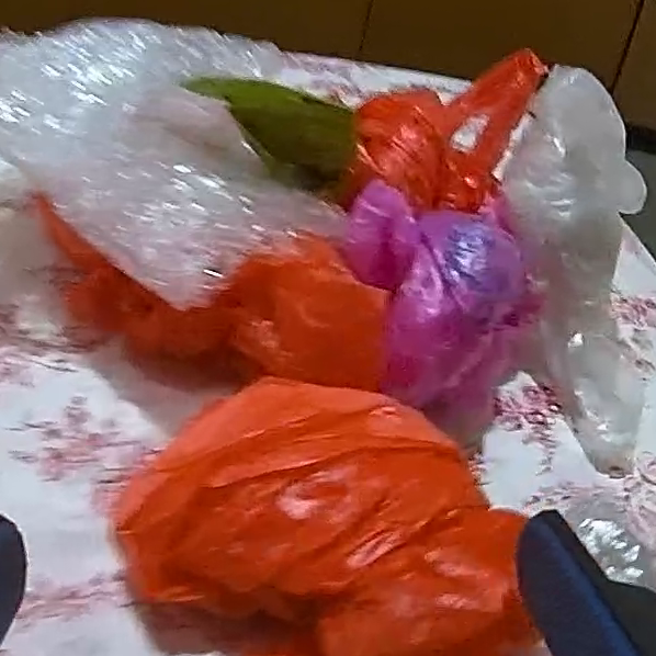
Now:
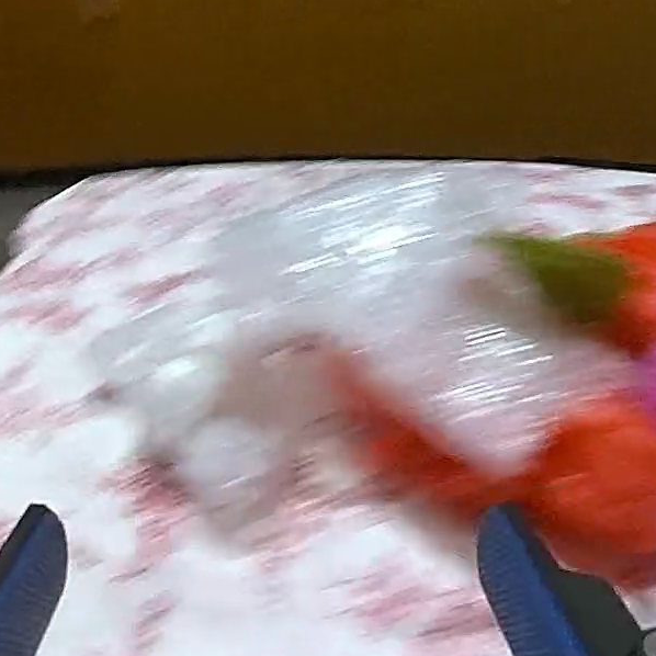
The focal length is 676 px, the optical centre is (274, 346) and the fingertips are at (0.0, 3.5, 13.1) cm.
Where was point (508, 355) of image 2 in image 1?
[202, 194]
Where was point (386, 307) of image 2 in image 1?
[82, 137]
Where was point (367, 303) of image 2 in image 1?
[64, 139]
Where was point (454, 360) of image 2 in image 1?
[144, 193]
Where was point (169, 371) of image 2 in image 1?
out of view
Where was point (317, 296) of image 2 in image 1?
[17, 133]
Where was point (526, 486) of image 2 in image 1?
[210, 329]
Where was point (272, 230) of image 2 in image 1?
out of view
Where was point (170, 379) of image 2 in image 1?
out of view
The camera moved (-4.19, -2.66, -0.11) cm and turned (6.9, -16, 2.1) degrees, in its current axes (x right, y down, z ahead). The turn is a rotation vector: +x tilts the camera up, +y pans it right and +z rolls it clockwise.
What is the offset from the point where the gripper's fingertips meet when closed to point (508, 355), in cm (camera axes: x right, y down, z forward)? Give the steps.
In image 1: (202, 194)
Lens distortion: too large to triangulate
Depth by eye ≈ 21.7 cm
Right of the camera ≈ 7.8 cm
Down from the camera ≈ 0.3 cm
From the fingertips = (right, down, depth) - fingertips = (7.8, 0.3, 21.7) - (0.0, 3.5, 13.1) = (7.8, -3.2, 8.6) cm
If I closed now, would that point be between the fingertips? no
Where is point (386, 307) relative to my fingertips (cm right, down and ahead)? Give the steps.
In image 1: (82, 137)
Lens distortion: too large to triangulate
Depth by eye ≈ 22.0 cm
Right of the camera = (x - centre x) * depth / focal length = (386 - 274) * 22.0 / 676 = 3.6 cm
Down from the camera = (y - centre y) * depth / focal length = (307 - 346) * 22.0 / 676 = -1.3 cm
From the fingertips = (right, down, depth) - fingertips = (3.6, -1.3, 22.0) - (0.0, 3.5, 13.1) = (3.6, -4.8, 8.9) cm
If I closed now, would that point be between the fingertips? no
